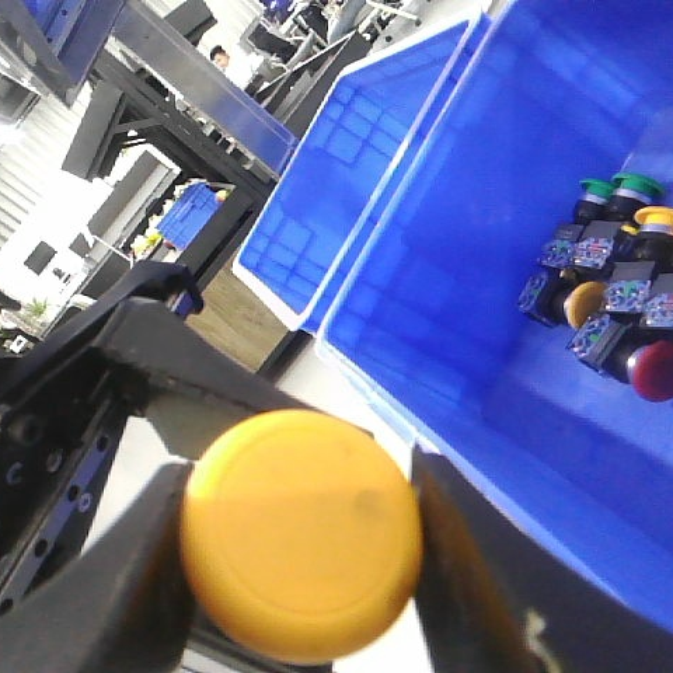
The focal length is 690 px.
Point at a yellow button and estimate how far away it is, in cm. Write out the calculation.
Position in the image: (302, 529)
Opposite edges: (210, 447), (389, 626)
Size in the image = sqrt((389 - 210)^2 + (626 - 447)^2) = 253 px
Physical size ≈ 3.7 cm
Distance from the camera = focal length * physical size / size in the image = 690 * 3.7 / 253 = 10.1 cm
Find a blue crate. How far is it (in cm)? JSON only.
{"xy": [368, 132], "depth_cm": 98.1}
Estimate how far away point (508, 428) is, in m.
0.552
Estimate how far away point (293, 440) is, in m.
0.111
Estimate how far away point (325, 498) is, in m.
0.106
